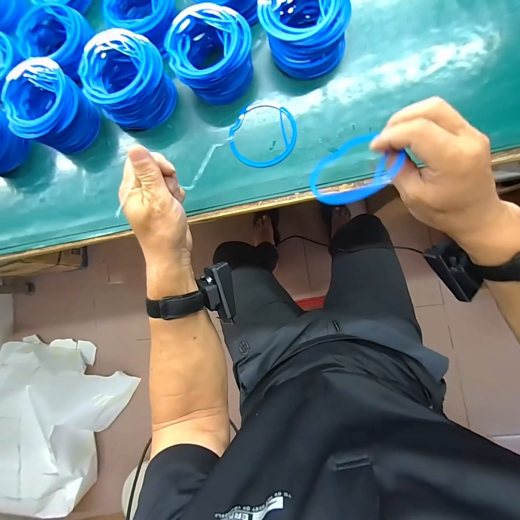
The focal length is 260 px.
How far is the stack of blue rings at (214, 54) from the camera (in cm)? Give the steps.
Edges: (209, 3), (209, 104)
Real size ≈ 13.9 cm
Size in the image = 104 - 3 = 101 px
Distance = focal length × real size / size in the image = 260 × 13.9 / 101 = 35.8 cm
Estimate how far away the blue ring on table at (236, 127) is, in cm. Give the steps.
Edges: (228, 135), (297, 135)
Real size ≈ 9.8 cm
Size in the image = 297 - 228 = 69 px
Distance = focal length × real size / size in the image = 260 × 9.8 / 69 = 36.9 cm
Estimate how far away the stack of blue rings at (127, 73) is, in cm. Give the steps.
Edges: (126, 29), (126, 130)
Real size ≈ 14.4 cm
Size in the image = 130 - 29 = 101 px
Distance = focal length × real size / size in the image = 260 × 14.4 / 101 = 37.1 cm
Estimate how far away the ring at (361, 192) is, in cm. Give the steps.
Edges: (325, 204), (403, 150)
Real size ≈ 9.9 cm
Size in the image = √((403 - 325)² + (204 - 150)²) = 95 px
Distance = focal length × real size / size in the image = 260 × 9.9 / 95 = 27.1 cm
